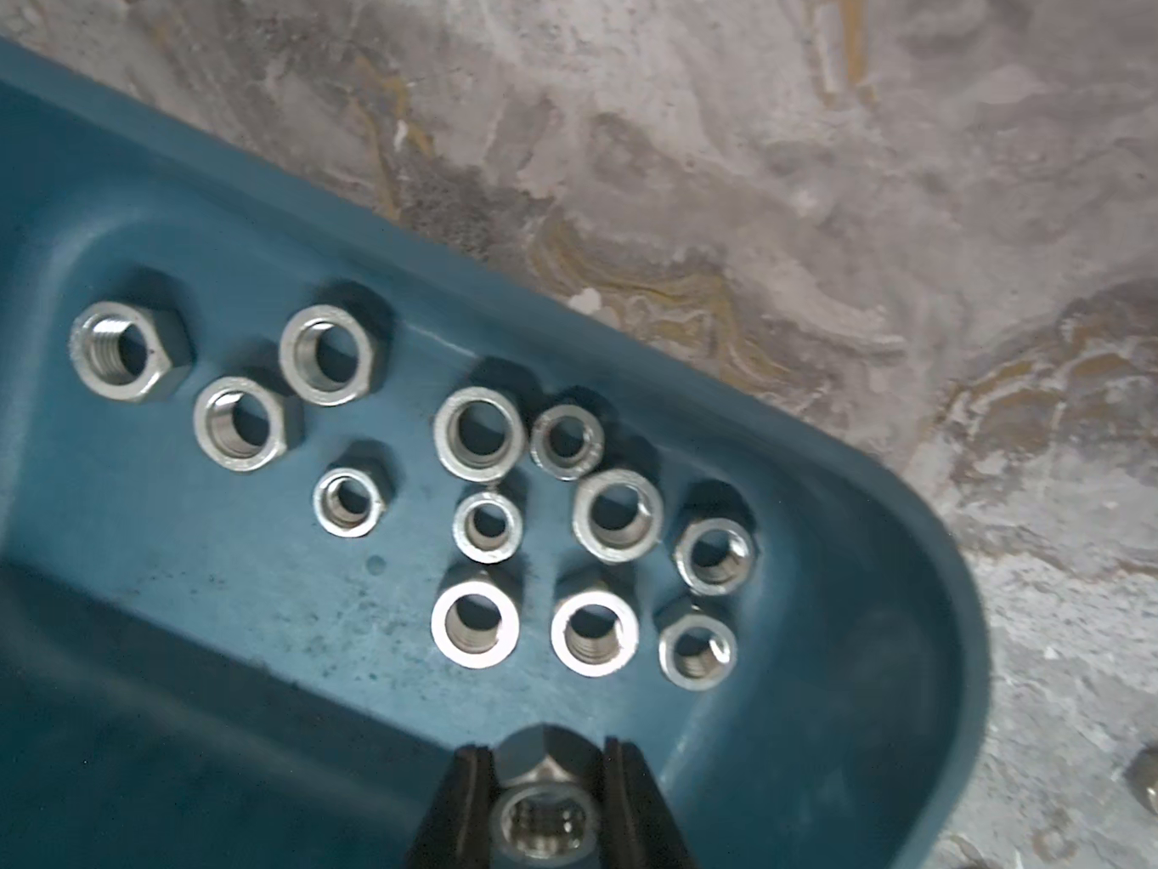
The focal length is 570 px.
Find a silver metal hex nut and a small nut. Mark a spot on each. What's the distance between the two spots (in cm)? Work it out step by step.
Silver metal hex nut: pixel (693, 634), depth: about 16.8 cm
Small nut: pixel (319, 319), depth: about 14.3 cm
Difference in the image plane: about 12.9 cm
Depth difference = 16.8 - 14.3 = 2.5 cm
Straight-line distance = sqrt(difference in the image plane^2 + depth difference^2) = sqrt(12.9^2 + 2.5^2) = 13.1 cm
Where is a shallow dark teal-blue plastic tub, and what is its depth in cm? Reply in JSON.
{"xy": [121, 708], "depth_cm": 15.4}
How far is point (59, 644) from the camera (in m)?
0.160
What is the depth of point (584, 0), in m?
0.142
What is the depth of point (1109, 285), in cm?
15.2
